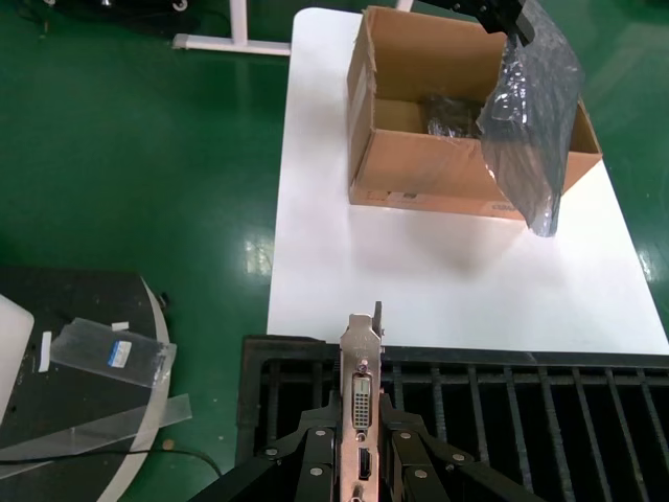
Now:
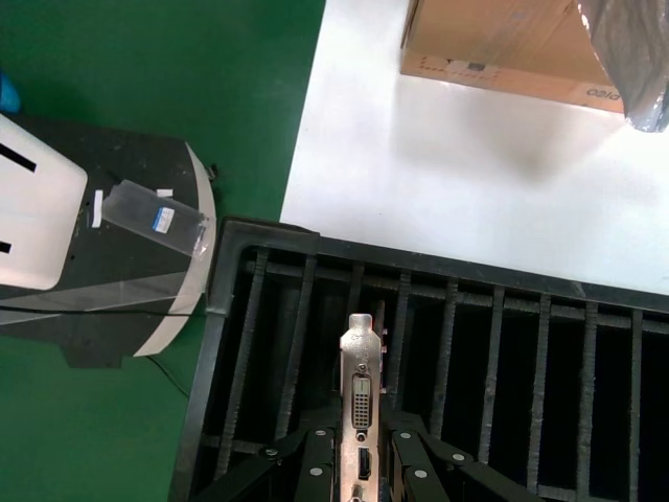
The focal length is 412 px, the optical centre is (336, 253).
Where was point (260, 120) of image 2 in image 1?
[206, 247]
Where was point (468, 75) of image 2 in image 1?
[404, 202]
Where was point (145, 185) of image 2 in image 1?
[99, 321]
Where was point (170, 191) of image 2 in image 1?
[126, 324]
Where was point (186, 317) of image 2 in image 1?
[145, 453]
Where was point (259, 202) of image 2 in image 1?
[212, 323]
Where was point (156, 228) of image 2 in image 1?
[112, 363]
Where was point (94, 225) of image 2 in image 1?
[41, 369]
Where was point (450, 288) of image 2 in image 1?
[433, 372]
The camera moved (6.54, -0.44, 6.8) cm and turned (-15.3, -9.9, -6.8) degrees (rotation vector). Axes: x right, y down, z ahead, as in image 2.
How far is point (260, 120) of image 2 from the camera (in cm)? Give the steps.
Match in image 1: (206, 247)
Lens distortion: small
Without the rotation = (206, 247) rotated by (15.3, 9.9, 6.8) degrees = (285, 125)
Disparity in x = 285 - 260 = 25 px
Pixels from centre = 285 - 336 = -51 px
Depth = (focal length * move right - pixels from centre * move ahead) / disparity = (412 * 6.54 - (-51) * 6.8) / 25 = (2694.48 - (-346.8)) / 25 = 3041.28 / 25 = 121.7 cm
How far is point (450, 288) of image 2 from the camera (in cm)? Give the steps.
Match in image 1: (433, 372)
Lens distortion: small
Without the rotation = (433, 372) rotated by (15.3, 9.9, 6.8) degrees = (497, 277)
Disparity in x = 497 - 450 = 47 px
Pixels from centre = 497 - 336 = 161 px
Depth = (focal length * move right - pixels from centre * move ahead) / disparity = (412 * 6.54 - 161 * 6.8) / 47 = (2694.48 - 1094.8) / 47 = 1599.68 / 47 = 34.0 cm
